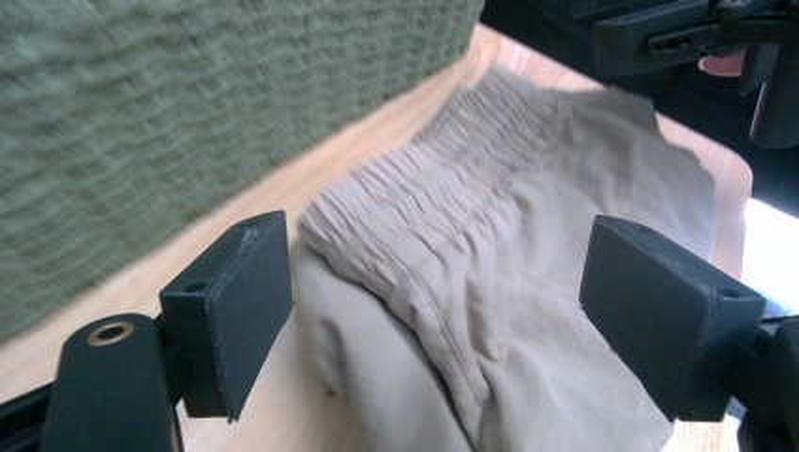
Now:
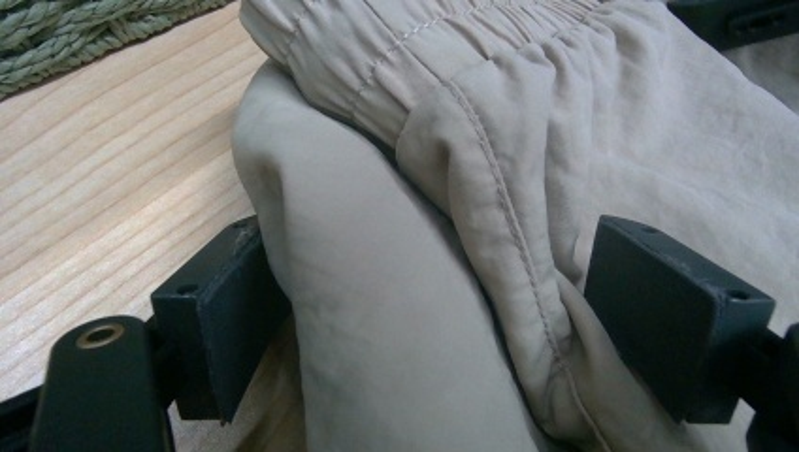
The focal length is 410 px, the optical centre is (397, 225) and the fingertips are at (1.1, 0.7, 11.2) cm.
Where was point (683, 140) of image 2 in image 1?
[561, 263]
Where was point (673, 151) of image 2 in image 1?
[555, 271]
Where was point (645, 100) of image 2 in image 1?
[534, 237]
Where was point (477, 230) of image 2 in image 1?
[432, 345]
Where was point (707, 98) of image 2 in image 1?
[578, 233]
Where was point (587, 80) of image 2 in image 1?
[491, 245]
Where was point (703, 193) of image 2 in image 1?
[570, 300]
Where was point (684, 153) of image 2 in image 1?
[562, 273]
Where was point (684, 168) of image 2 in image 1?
[562, 284]
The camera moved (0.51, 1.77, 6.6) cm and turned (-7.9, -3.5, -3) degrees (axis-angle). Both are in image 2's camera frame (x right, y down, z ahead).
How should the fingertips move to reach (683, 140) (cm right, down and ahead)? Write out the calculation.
Same point in image 1: (561, 263)
Lens distortion: small
Without the rotation = (561, 263) rotated by (7.9, 3.5, 3) degrees = (589, 216)
Shift in x = 589 − 683 = -94 px
Pixels from centre = 589 − 397 = 192 px
Depth = (focal length × move right − pixels from centre × move ahead) / shift = (410 × 0.51 − 192 × 6.6) / (-94) = (209.1 − 1267.2) / (-94) = -1058.1 / (-94) = 11.3 cm
Right of the camera = (x − centre x) × depth / focal length = (683 − 397) × 11.3 / 410 = 7.9 cm
Down from the camera = (y − centre y) × depth / focal length = (140 − 225) × 11.3 / 410 = -2.3 cm
Offset = (right, down, depth) − fingertips = (7.9, -2.3, 11.3) − (1.1, 0.7, 11.2) = (6.8, -3.0, 0.1) cm
Would the fingertips close on that exact spot? no
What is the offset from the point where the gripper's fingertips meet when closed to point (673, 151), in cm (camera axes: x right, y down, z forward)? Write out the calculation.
Same point in image 1: (555, 271)
Lens distortion: small
Without the rotation = (555, 271) rotated by (7.9, 3.5, 3) degrees = (582, 224)
Shift in x = 582 − 673 = -91 px
Pixels from centre = 582 − 397 = 185 px
Depth = (focal length × move right − pixels from centre × move ahead) / shift = (410 × 0.51 − 185 × 6.6) / (-91) = (209.1 − 1221) / (-91) = -1011.9 / (-91) = 11.1 cm
Right of the camera = (x − centre x) × depth / focal length = (673 − 397) × 11.1 / 410 = 7.5 cm
Down from the camera = (y − centre y) × depth / focal length = (151 − 225) × 11.1 / 410 = -2.0 cm
Offset = (right, down, depth) − fingertips = (7.5, -2.0, 11.1) − (1.1, 0.7, 11.2) = (6.4, -2.7, -0.1) cm
Would the fingertips close on that exact spot? no
